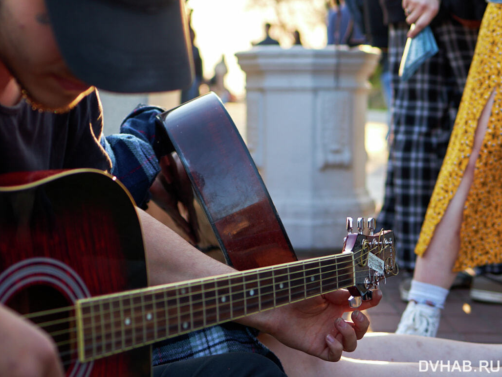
Question: Longest visible extent of the guitar neck at (201, 303) in centimetres? Digits only.
Answer: 46

Question: In this picture, how far from the camera is the plaid pants at (421, 129) in centimetres? Digits only.
Answer: 289

